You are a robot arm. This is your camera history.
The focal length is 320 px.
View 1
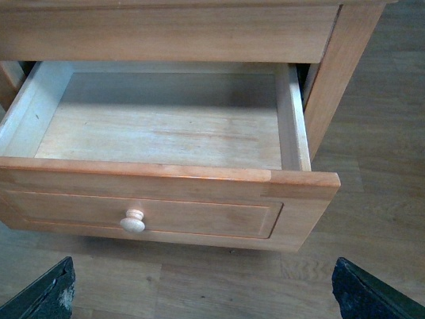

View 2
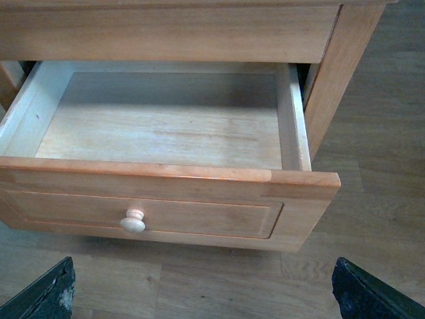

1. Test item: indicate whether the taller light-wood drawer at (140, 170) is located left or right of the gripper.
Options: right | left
left
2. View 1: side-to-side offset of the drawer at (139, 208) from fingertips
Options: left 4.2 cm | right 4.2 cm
left 4.2 cm
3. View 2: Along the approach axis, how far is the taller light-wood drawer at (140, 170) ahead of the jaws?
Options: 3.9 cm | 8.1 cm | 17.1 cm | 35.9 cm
17.1 cm
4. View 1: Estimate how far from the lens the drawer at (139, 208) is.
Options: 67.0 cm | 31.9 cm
31.9 cm
